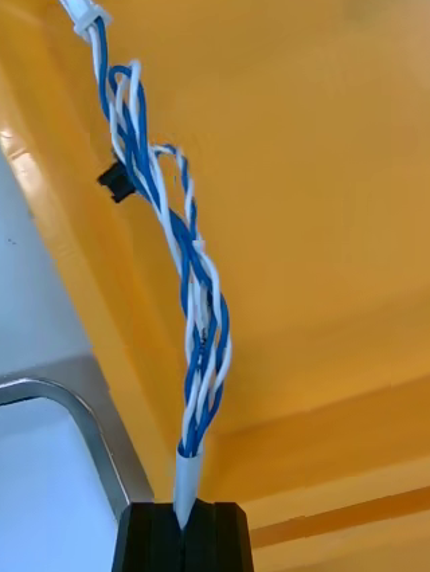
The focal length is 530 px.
Need depth of point (382, 151) from the camera.

0.281 m

Of point (225, 232) and point (413, 521), is the latter farther from the camera? (yes/no)

no

Give the depth of point (286, 50) relative to the camera.

0.272 m

Quick one: depth of point (183, 137)?

0.289 m

I want to know how far point (327, 24) is from the camera.

0.267 m

Depth reading at point (207, 133)?

0.287 m

